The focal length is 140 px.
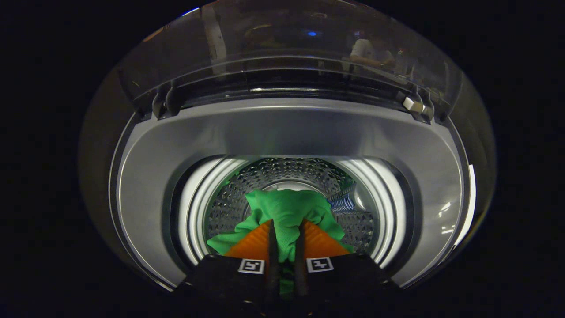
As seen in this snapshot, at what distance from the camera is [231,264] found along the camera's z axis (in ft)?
0.177

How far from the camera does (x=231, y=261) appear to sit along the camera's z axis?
0.187 feet

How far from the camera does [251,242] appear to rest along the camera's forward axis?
0.088m

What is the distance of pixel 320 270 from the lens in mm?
50

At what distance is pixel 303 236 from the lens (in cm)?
9.5

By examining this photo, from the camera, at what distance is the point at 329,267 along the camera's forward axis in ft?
0.171

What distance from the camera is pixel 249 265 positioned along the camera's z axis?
0.184 feet

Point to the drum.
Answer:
[229,198]
